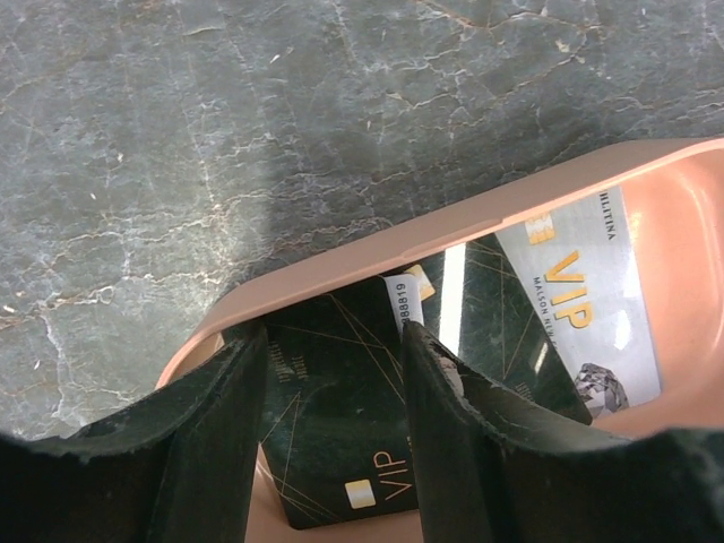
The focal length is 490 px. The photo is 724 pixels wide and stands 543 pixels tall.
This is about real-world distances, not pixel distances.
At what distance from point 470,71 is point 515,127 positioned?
2.2cm

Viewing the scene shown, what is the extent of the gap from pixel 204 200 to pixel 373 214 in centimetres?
5.5

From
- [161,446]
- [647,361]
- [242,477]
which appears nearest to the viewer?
[161,446]

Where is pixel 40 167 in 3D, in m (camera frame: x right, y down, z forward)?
(-0.102, -0.033, 0.149)

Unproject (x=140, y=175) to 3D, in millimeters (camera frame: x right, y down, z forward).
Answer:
(-70, -30, 152)

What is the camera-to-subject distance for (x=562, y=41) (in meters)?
0.149

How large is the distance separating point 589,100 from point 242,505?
15.0 cm

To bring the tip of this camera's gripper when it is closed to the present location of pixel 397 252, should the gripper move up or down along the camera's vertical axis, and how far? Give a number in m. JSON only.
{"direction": "up", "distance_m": 0.024}

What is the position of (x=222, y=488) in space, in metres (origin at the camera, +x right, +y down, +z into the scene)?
(-0.025, 0.039, 0.087)

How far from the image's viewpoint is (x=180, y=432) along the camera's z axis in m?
0.070

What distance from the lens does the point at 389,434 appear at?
6.27 inches

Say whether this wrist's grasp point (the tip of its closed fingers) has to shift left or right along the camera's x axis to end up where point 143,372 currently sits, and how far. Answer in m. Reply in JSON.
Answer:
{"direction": "left", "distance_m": 0.069}

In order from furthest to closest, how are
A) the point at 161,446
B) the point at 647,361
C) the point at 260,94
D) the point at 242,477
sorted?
the point at 647,361 > the point at 260,94 > the point at 242,477 > the point at 161,446

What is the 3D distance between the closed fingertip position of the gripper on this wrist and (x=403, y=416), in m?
0.036

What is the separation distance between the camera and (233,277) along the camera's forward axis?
6.39 inches

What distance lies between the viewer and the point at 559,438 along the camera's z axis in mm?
66

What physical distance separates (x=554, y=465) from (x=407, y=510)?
138mm

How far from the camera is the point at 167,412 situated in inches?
3.16

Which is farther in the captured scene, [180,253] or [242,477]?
[180,253]

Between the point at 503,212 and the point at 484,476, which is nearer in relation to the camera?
the point at 484,476

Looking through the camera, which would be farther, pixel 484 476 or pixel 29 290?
pixel 29 290

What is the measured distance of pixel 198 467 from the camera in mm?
73

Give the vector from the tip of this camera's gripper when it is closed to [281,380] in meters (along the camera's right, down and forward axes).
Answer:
(-0.017, 0.015, 0.005)

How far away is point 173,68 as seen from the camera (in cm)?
14.4

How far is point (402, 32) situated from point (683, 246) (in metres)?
0.114

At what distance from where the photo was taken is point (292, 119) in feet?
0.493
